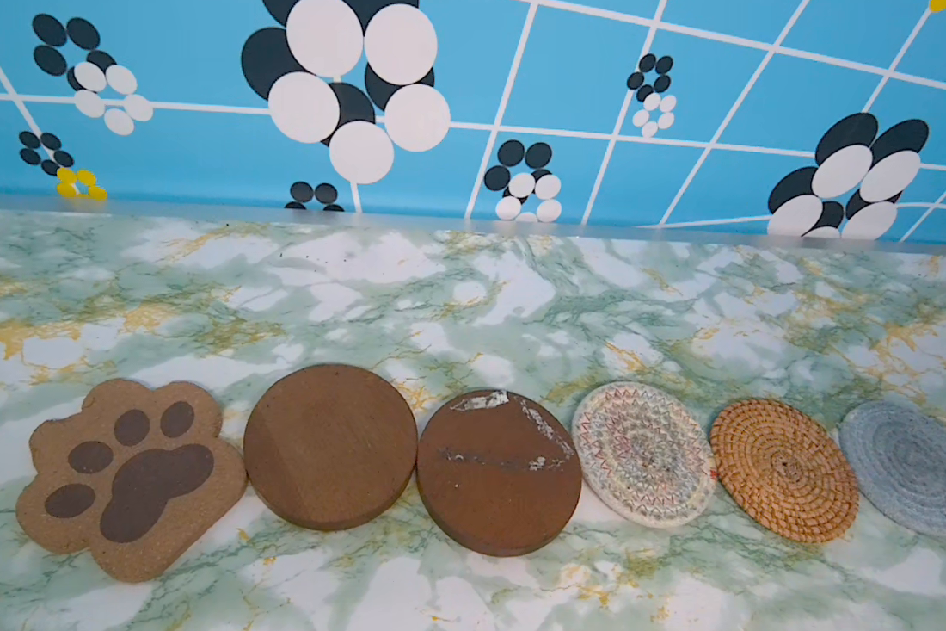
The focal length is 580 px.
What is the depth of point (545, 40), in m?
0.454
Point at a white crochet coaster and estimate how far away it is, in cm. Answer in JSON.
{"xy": [643, 454], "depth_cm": 40.3}
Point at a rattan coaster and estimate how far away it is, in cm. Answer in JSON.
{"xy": [785, 471], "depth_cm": 41.4}
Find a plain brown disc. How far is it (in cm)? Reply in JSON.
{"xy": [329, 445], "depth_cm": 36.5}
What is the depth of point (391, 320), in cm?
44.7
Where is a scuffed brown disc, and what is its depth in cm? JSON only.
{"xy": [497, 475], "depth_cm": 37.1}
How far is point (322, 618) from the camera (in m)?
0.318
